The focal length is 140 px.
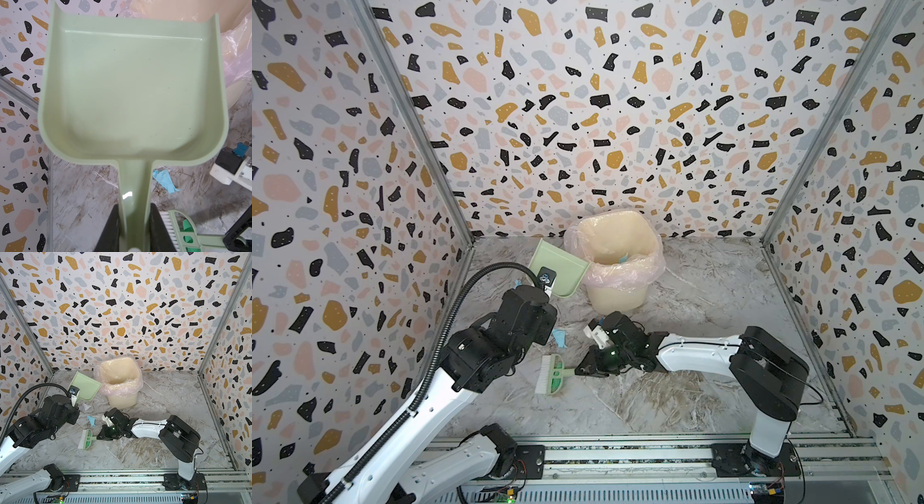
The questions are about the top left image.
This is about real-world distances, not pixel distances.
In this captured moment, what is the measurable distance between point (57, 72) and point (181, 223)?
0.36m

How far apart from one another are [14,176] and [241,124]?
0.67 meters

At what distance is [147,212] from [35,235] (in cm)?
53.4

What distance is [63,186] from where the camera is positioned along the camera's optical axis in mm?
463

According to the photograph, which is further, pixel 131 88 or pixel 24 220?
pixel 24 220

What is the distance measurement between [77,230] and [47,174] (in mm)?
270

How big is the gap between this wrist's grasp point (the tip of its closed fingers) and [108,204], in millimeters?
333

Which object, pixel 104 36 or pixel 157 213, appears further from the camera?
pixel 104 36

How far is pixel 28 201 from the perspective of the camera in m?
0.46

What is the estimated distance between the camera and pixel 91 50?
0.390 feet

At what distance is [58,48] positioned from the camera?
0.11 metres

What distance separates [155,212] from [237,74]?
18.9cm

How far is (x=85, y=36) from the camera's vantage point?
12.1 centimetres

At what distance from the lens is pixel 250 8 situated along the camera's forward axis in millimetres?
169

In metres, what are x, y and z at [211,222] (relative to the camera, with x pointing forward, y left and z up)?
(0.287, -0.185, -0.194)

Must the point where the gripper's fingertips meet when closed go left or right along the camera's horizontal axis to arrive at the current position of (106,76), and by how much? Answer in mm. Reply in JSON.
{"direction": "left", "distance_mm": 19}

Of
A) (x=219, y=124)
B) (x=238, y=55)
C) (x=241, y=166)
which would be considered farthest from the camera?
(x=241, y=166)

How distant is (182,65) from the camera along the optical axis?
11.5 centimetres

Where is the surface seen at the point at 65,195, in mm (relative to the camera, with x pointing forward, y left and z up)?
(446, 188, -205)

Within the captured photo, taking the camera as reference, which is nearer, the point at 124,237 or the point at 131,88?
the point at 124,237

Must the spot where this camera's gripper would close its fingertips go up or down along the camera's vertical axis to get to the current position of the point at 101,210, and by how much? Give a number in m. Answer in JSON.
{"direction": "down", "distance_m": 0.163}

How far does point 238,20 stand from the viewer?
0.16 metres

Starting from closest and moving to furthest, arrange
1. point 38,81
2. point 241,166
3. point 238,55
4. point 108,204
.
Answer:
1. point 238,55
2. point 241,166
3. point 108,204
4. point 38,81

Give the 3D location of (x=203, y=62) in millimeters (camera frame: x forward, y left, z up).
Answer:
(113, -62, 47)

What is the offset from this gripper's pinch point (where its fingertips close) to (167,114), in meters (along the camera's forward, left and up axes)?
(0.019, -0.029, 0.064)

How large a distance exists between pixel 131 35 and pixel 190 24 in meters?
0.05

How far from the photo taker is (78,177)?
1.501 feet
